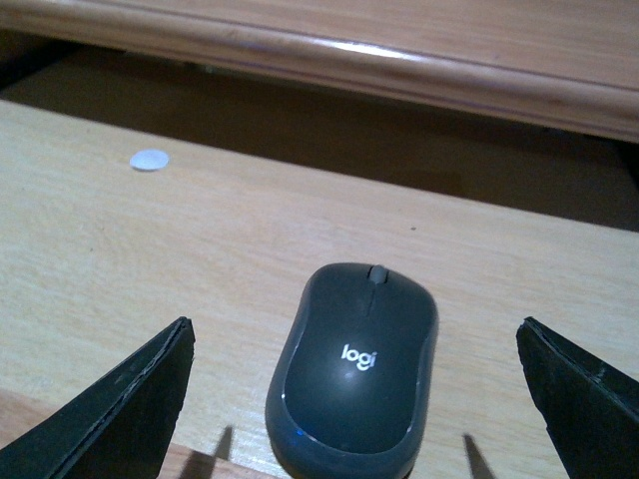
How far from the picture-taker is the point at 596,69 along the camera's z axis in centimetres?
22.2

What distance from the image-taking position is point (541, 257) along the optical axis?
8.76 inches

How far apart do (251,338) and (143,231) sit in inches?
3.69

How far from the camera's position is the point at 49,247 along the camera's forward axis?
8.15 inches

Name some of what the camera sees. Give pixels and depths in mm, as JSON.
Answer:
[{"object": "small white disc", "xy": [151, 161], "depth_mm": 264}, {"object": "mouse", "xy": [354, 370], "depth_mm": 132}, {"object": "pale wooden pull-out shelf", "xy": [121, 259], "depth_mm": 204}]

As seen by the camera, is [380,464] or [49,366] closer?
[380,464]

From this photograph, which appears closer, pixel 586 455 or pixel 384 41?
pixel 586 455

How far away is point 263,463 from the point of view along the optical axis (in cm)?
14.1

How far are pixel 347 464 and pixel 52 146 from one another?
278mm

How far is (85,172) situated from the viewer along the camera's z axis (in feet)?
0.831

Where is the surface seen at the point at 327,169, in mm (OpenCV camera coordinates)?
(6, -51, 271)

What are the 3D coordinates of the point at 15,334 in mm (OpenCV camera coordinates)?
(-132, 40, 171)

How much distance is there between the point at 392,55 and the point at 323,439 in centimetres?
18.7

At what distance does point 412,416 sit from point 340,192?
15.5cm

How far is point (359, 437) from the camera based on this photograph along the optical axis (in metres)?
0.122

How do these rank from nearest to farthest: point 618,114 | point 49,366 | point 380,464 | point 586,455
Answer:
point 586,455 < point 380,464 < point 49,366 < point 618,114

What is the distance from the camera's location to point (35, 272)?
0.195 meters

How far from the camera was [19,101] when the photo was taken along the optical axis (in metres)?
0.309
